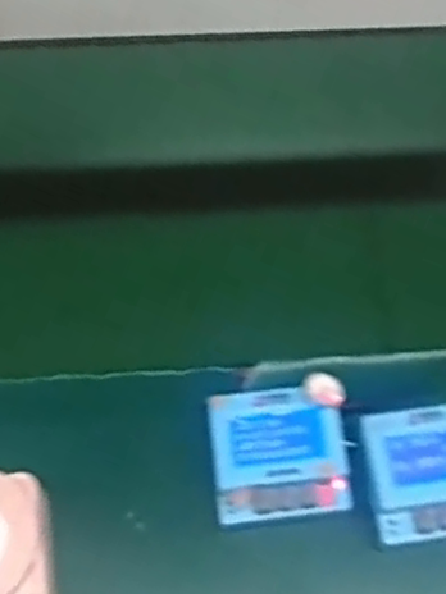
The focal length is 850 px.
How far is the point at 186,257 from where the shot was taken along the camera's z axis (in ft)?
3.185

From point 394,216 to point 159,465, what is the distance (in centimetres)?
39.2

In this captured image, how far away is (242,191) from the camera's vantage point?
942 millimetres

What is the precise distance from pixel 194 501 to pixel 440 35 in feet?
1.892

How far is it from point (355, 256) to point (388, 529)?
1.190ft

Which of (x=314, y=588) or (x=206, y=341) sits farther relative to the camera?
(x=206, y=341)

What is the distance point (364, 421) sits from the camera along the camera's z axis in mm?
684

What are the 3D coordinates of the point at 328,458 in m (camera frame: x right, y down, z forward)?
(0.083, 0.126, 0.666)

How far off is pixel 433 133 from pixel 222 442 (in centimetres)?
49.4

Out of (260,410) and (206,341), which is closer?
(260,410)

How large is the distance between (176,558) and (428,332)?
1.289 feet

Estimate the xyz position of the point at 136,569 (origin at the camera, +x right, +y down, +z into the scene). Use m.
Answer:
(-0.066, 0.211, 0.679)

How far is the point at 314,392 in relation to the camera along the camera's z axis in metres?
0.678

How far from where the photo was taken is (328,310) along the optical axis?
3.149 ft

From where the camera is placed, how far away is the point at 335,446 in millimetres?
668

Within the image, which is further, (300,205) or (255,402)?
(300,205)

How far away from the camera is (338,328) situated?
95.7cm

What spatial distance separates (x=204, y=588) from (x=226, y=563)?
0.078 feet

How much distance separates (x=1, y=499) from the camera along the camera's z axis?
2.143ft

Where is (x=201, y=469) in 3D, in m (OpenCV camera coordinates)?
(-0.016, 0.136, 0.684)

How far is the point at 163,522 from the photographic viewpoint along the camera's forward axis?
68.6 cm
